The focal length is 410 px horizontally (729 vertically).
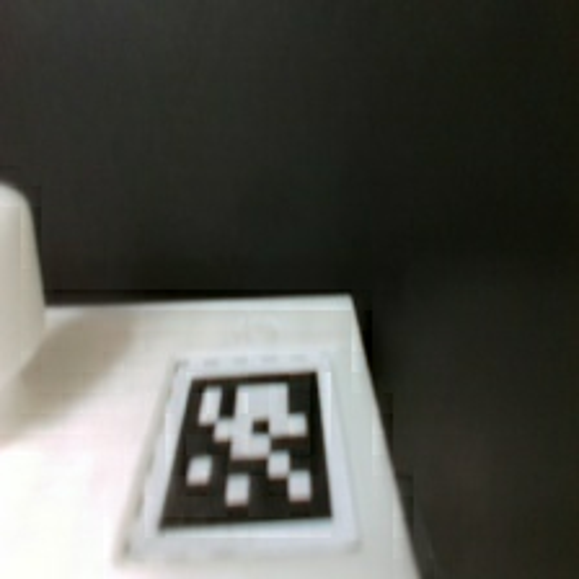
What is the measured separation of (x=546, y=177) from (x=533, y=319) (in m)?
0.018

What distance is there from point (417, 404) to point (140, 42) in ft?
0.238

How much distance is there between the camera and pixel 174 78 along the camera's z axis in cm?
8.0

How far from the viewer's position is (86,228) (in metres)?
0.086

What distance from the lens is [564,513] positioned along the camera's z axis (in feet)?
0.322

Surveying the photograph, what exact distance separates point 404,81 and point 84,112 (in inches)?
2.50

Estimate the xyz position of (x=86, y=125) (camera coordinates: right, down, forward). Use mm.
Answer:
(-42, -18, 82)

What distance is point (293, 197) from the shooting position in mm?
85

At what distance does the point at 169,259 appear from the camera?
87 mm

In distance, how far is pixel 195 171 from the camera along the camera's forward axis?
8.4 cm

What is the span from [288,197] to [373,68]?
2.2cm

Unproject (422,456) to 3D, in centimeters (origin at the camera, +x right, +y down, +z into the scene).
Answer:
(3.0, 2.3, 9.6)

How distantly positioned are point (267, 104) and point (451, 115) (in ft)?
0.120

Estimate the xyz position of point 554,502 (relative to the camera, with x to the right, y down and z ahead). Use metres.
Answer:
(0.062, 0.029, 0.098)

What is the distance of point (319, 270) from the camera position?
8.7 cm

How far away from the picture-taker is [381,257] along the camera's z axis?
0.087 m

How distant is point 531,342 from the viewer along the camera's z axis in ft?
0.296
